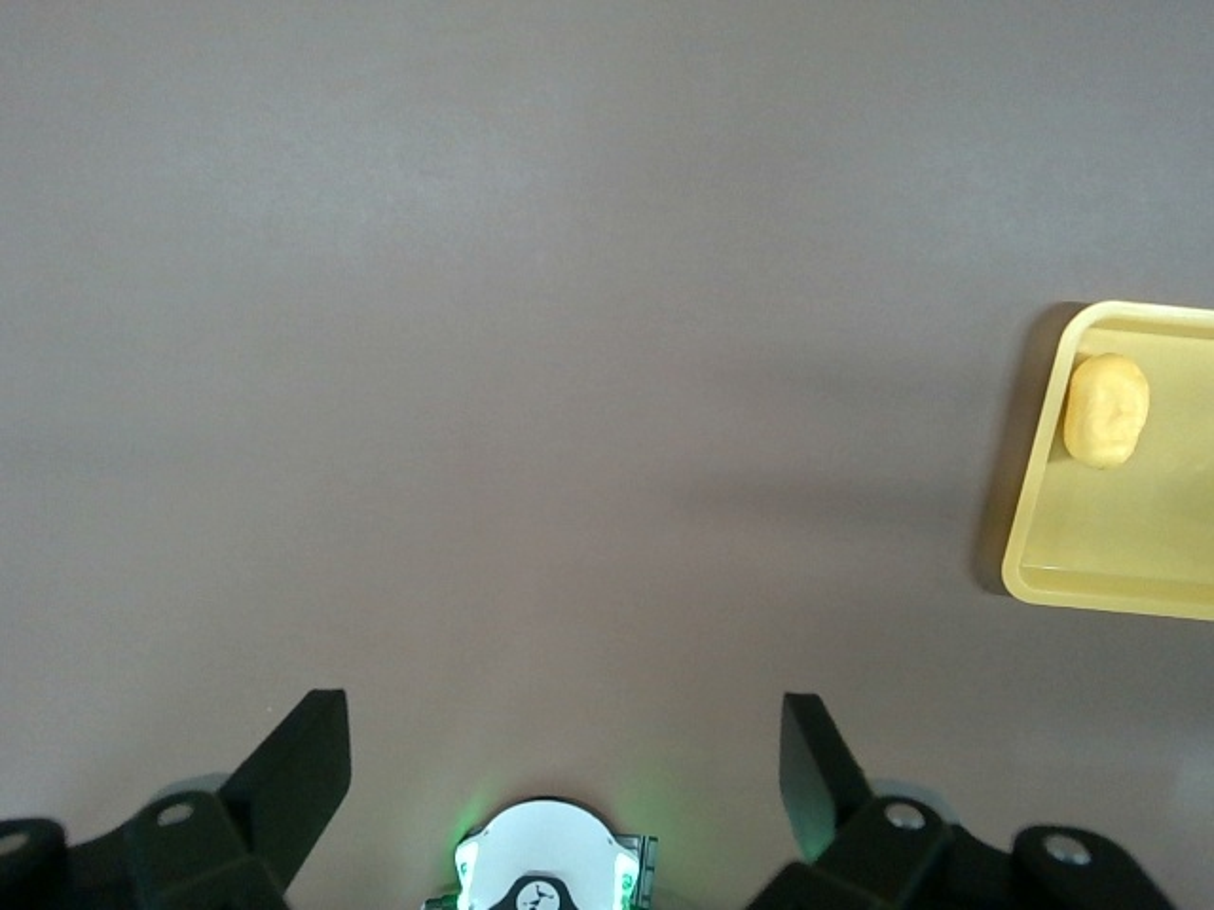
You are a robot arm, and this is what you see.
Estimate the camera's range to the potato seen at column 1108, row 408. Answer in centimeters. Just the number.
59.2
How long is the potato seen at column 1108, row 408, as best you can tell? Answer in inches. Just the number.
3.6
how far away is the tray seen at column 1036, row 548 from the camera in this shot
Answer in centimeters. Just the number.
63.9
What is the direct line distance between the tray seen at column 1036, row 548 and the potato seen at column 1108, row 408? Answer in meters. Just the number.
0.132
